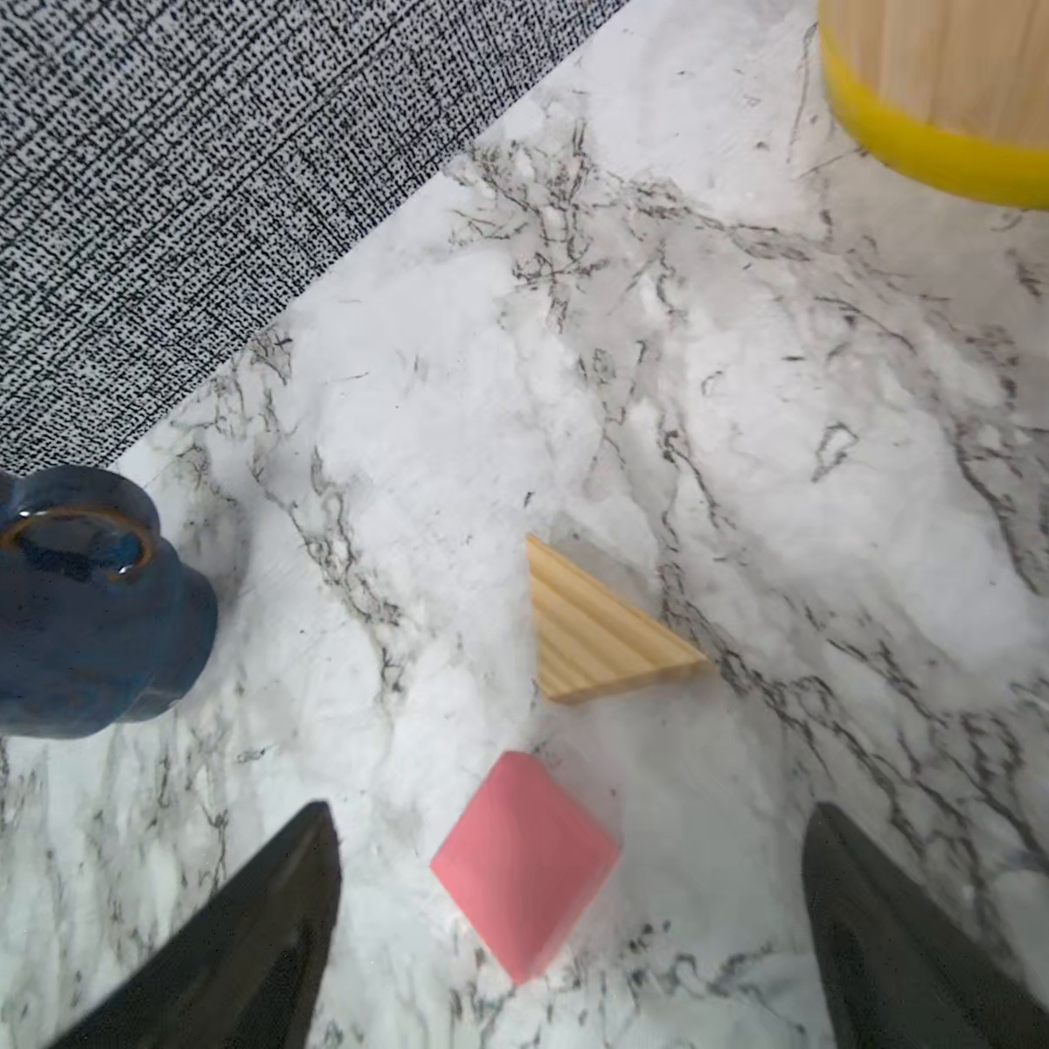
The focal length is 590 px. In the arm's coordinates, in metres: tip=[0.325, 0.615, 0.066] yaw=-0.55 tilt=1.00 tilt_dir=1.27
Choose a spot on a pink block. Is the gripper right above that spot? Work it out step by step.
Pink block: at (524, 857)
Going straight down, the gripper lands at: (638, 838)
Offset right in the image ≈ -0.022 m
Offset up in the image ≈ -0.003 m
Image right, in the arm's axes = (cos(yaw), sin(yaw)) = (cos(-0.55), sin(-0.55)) = (0.853, -0.523)
Image up, in the arm's axes = (-sin(yaw), cos(yaw)) = (0.523, 0.853)
Move = offset right × image right + offset up × image up = -0.022 × (0.853, -0.523) + (-0.003) × (0.523, 0.853) = (-0.020, 0.009) m
Goal = tip + move = (0.325, 0.615) + (-0.020, 0.009) = (0.305, 0.624) m
Distance to move = √((-0.020)² + 0.009²) = 0.022 m
Lined up (within 0.02 m)? 0.022 ≥ 0.02, so no
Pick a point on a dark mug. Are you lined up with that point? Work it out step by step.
Dark mug: at (0, 602)
Going straight down, the gripper lands at: (638, 838)
Offset right in the image ≈ -0.143 m
Offset up in the image ≈ 0.050 m
Image right, in the arm's axes = (cos(yaw), sin(yaw)) = (cos(-0.55), sin(-0.55)) = (0.853, -0.523)
Image up, in the arm's axes = (-sin(yaw), cos(yaw)) = (0.523, 0.853)
Move = offset right × image right + offset up × image up = -0.143 × (0.853, -0.523) + 0.050 × (0.523, 0.853) = (-0.096, 0.117) m
Goal = tip + move = (0.325, 0.615) + (-0.096, 0.117) = (0.229, 0.732) m
Distance to move = √((-0.096)² + 0.117²) = 0.151 m
Lined up (within 0.02 m)? 0.151 ≥ 0.02, so no
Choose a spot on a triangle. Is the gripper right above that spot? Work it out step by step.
Triangle: at (607, 649)
Going straight down, the gripper lands at: (638, 838)
Offset right in the image ≈ -0.001 m
Offset up in the image ≈ 0.037 m
Image right, in the arm's axes = (cos(yaw), sin(yaw)) = (cos(-0.55), sin(-0.55)) = (0.853, -0.523)
Image up, in the arm's axes = (-sin(yaw), cos(yaw)) = (0.523, 0.853)
Move = offset right × image right + offset up × image up = -0.001 × (0.853, -0.523) + 0.037 × (0.523, 0.853) = (0.018, 0.032) m
Goal = tip + move = (0.325, 0.615) + (0.018, 0.032) = (0.343, 0.647) m
Distance to move = √(0.018² + 0.032²) = 0.037 m
Lined up (within 0.02 m)? 0.037 ≥ 0.02, so no
